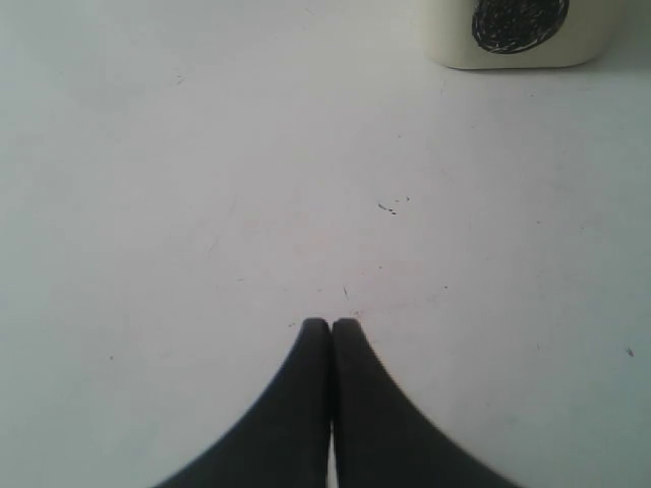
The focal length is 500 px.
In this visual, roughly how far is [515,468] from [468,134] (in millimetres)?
233

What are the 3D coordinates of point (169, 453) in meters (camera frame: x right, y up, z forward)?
(-0.069, -0.104, 0.227)

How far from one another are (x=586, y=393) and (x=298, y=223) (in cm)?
18.1

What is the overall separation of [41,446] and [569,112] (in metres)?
0.393

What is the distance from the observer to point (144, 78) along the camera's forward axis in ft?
1.564

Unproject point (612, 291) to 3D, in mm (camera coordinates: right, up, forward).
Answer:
(152, -37, 266)

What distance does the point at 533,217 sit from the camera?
0.308 m

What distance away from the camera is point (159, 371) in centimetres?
25.6

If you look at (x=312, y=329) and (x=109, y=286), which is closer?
(x=312, y=329)

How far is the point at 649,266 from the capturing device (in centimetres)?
27.5

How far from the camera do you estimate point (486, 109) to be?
391mm

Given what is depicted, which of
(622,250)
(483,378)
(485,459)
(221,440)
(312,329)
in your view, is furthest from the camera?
(622,250)

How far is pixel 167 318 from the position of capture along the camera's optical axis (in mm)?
279

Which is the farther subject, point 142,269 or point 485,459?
point 142,269

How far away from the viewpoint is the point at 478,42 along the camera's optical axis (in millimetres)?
396

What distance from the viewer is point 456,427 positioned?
0.222 meters

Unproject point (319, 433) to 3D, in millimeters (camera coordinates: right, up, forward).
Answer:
(-1, -31, 74)

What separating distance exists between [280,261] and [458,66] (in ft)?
0.794

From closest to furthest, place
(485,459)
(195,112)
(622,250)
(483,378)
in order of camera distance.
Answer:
(485,459)
(483,378)
(622,250)
(195,112)

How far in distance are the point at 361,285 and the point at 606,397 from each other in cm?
12.7

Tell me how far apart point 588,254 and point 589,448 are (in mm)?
112

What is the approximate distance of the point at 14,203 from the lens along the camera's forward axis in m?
0.362

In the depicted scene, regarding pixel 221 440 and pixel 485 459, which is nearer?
pixel 221 440
